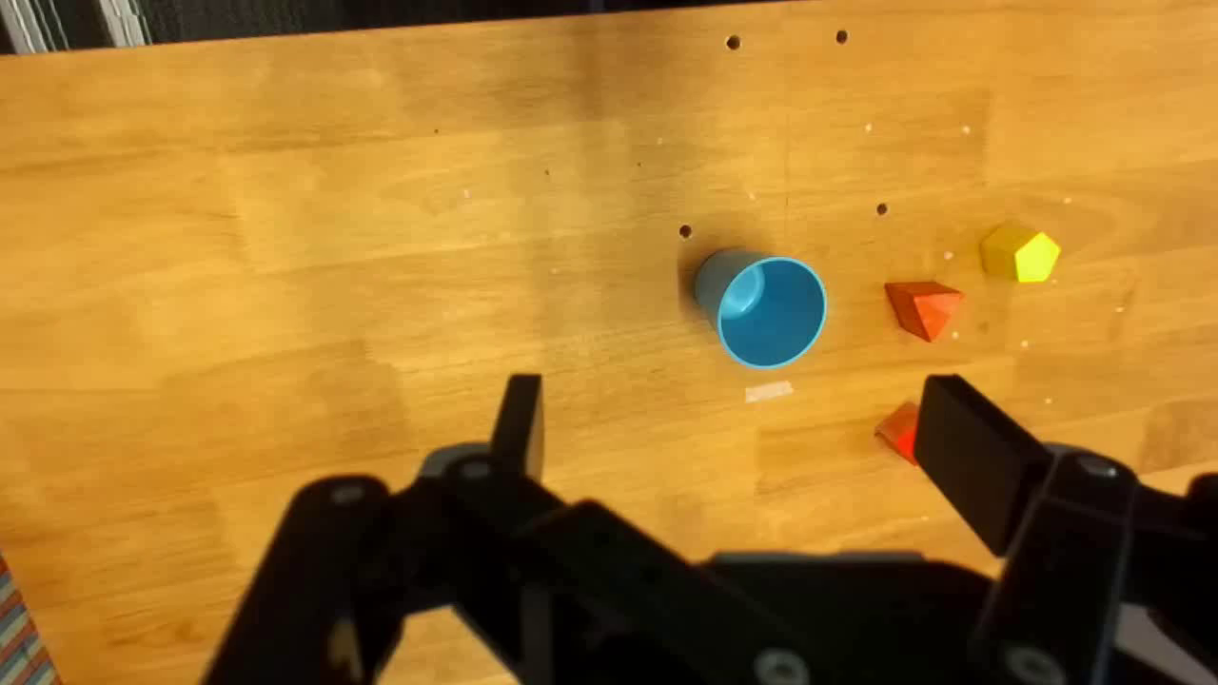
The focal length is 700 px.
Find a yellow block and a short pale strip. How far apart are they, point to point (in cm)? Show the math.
Yellow block: pixel (1020, 254), depth ~ 53.2 cm
Short pale strip: pixel (768, 392), depth ~ 56.6 cm
Difference across the image ~ 21.3 cm
Depth difference = 56.6 - 53.2 = 3.4 cm
Straight-line distance = sqrt(difference across the image**2 + depth difference**2) = sqrt(21.3**2 + 3.4**2) = 21.6 cm
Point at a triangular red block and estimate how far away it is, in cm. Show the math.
Location: (925, 309)
Edge pixels: (884, 285), (950, 320)
Size in the image = sqrt((950 - 884)**2 + (320 - 285)**2) = 75 px
Physical size ~ 5.6 cm
Distance = focal length * physical size / size in the image = 700 * 5.6 / 75 = 52.3 cm
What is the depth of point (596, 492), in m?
0.57
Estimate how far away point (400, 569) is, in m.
0.11
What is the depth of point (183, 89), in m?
0.43
